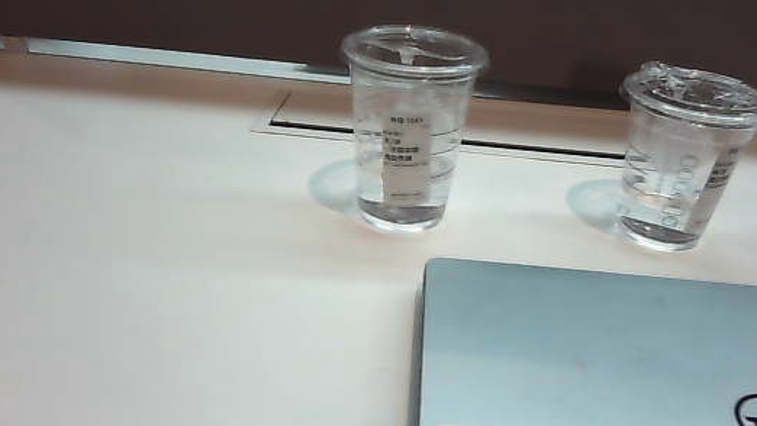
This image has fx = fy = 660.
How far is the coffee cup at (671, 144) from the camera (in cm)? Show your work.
Physical span: about 12.0 cm
Edge pixels: (621, 224), (717, 74)
Span in the image = sqrt((717 - 621)^2 + (224 - 74)^2) = 178 px
Depth = focal length * physical span / span in the image = 660 * 12.0 / 178 = 44.5 cm
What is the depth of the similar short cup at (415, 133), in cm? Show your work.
Physical span: about 13.8 cm
Edge pixels: (415, 26), (415, 229)
Span in the image = 229 - 26 = 203 px
Depth = focal length * physical span / span in the image = 660 * 13.8 / 203 = 44.9 cm
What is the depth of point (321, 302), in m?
0.382
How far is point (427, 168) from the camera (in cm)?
43.1
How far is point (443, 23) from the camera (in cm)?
67.4
